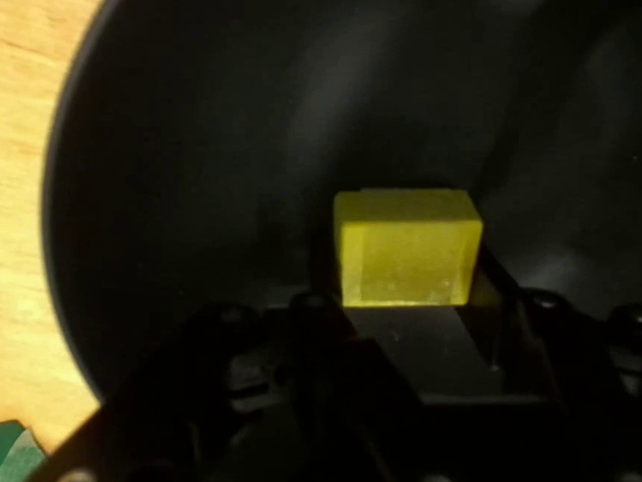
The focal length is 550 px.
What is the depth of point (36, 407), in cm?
21.6
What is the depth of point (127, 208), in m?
0.130
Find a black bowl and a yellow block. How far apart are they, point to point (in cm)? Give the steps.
Black bowl: pixel (554, 85), depth ≈ 14.5 cm
Yellow block: pixel (408, 230), depth ≈ 14.6 cm
Difference in the image plane ≈ 5.4 cm
Depth difference = 14.6 - 14.5 = 0.1 cm
Distance = √(difference in the image plane² + depth difference²) = √(5.4² + 0.1²) = 5.4 cm
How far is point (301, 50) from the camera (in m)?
0.137
